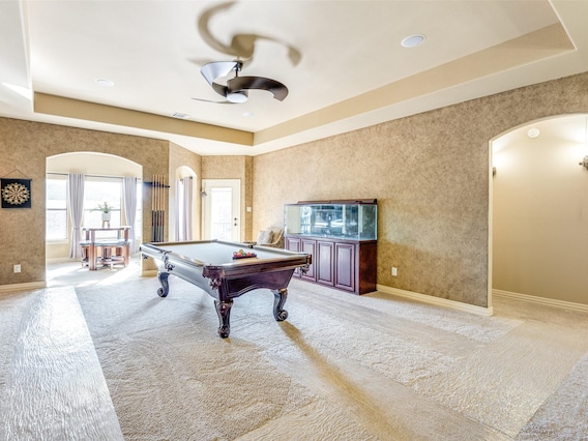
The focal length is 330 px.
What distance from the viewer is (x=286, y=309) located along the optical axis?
4163mm

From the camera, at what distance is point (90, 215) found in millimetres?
8303

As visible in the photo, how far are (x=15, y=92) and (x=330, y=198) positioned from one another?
4706 mm

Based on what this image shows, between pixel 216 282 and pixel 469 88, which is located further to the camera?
pixel 469 88

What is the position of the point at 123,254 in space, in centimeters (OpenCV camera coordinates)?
(-382, 75, 714)

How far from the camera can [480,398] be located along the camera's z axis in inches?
88.2

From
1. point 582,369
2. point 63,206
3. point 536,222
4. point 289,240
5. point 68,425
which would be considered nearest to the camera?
point 68,425

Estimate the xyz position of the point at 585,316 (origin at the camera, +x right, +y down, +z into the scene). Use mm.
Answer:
(3551, 1171, 4105)

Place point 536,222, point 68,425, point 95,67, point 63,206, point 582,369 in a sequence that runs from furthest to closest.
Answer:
1. point 63,206
2. point 536,222
3. point 95,67
4. point 582,369
5. point 68,425

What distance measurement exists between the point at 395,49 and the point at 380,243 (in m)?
2.85

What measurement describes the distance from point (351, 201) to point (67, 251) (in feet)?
23.4

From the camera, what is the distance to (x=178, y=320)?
362 cm

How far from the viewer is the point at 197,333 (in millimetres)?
3247

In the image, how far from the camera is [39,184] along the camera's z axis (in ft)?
16.6

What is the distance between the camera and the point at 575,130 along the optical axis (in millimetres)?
4464

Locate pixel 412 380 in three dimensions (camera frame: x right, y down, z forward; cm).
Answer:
(88, 119, 245)

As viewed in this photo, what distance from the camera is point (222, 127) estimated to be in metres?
6.39

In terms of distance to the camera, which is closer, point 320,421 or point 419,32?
point 320,421

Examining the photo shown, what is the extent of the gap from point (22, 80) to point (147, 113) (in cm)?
221

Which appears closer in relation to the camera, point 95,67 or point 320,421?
point 320,421

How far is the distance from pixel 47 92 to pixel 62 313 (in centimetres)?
312

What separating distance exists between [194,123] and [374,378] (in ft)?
17.4

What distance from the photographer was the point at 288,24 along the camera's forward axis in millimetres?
2930
